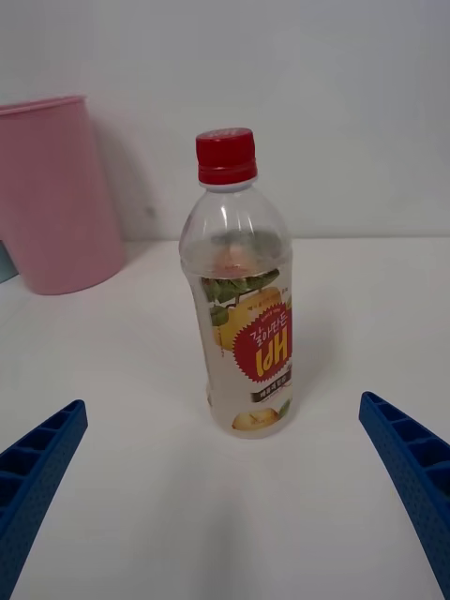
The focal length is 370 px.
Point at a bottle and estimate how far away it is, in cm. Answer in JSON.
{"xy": [236, 259], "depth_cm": 19.7}
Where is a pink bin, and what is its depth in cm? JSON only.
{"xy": [56, 216], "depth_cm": 43.9}
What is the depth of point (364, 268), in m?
0.46
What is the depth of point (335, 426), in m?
0.28
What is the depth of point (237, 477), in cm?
25.0
